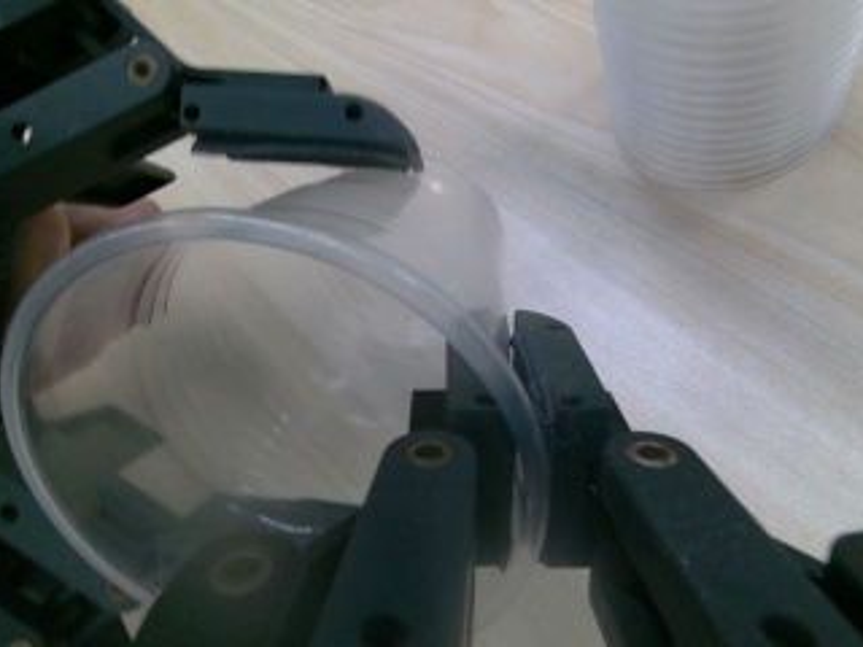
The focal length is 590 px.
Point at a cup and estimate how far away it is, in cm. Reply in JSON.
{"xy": [729, 74], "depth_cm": 14.2}
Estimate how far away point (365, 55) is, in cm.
25.9
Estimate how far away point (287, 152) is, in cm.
9.4
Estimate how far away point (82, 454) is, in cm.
9.3
